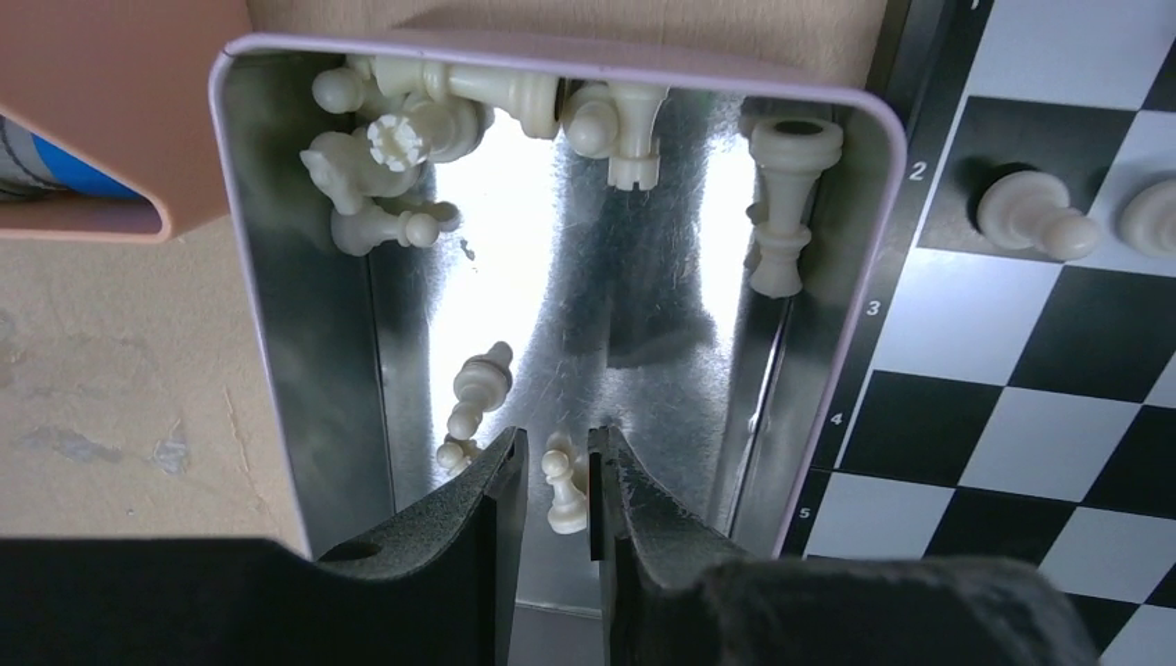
**Question:** how wide the small white pawn at (483, 380) is (cm)? Number only.
**Answer:** 1.6

**Question:** What is the distance between the chessboard at (993, 451) and the small white pawn at (483, 380), measured point to point (cm)? Number only.
**Answer:** 13.9

